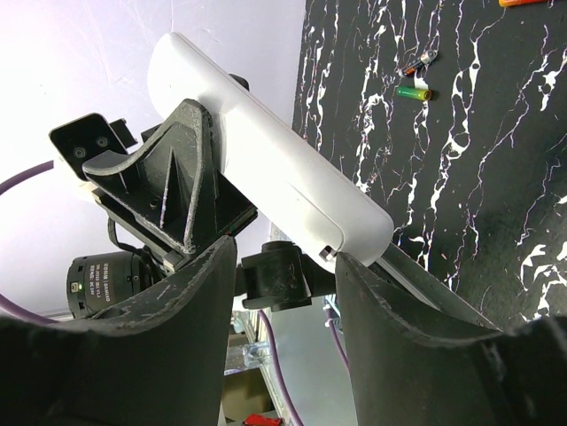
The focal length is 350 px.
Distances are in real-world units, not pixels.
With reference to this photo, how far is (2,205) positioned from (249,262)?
499 millimetres

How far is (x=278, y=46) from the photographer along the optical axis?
2.033 feet

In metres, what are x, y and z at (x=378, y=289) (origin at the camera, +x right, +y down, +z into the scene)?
(0.027, 0.021, 0.101)

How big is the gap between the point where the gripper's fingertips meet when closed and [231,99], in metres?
0.074

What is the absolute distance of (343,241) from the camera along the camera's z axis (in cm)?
14.9

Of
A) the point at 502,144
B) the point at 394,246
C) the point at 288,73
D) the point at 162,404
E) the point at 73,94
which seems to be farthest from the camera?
the point at 288,73

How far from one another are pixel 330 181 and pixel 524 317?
0.230m

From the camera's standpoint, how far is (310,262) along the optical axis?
0.479 m

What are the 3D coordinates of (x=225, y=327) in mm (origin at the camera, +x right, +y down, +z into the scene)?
(-22, 40, 125)

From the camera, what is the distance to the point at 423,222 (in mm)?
364

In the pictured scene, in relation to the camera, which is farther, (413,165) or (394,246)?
(394,246)

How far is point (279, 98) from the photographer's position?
26.07 inches

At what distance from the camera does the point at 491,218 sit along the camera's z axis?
0.292 meters

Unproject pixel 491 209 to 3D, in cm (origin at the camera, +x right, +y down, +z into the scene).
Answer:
(17.3, -0.7, 29.1)

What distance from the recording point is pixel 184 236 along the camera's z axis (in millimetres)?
183

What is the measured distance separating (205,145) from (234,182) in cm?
2.4

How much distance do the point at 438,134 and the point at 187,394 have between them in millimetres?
335

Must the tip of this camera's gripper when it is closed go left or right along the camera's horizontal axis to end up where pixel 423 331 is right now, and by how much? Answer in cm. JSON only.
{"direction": "right", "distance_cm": 2.9}

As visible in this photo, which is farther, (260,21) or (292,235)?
(260,21)

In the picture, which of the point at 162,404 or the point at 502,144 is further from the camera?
the point at 502,144

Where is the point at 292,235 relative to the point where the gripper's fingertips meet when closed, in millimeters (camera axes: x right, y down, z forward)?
(5, -10, 16)

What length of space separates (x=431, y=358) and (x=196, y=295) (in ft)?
0.201

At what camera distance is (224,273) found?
4.95 inches

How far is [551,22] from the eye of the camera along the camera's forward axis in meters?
0.239

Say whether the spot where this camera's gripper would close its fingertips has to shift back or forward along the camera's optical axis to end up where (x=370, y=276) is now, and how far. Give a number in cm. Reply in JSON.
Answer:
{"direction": "back", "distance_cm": 3.5}

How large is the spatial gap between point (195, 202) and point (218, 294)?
2.80 inches

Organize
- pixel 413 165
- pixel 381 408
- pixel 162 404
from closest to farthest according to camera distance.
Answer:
pixel 162 404 → pixel 381 408 → pixel 413 165
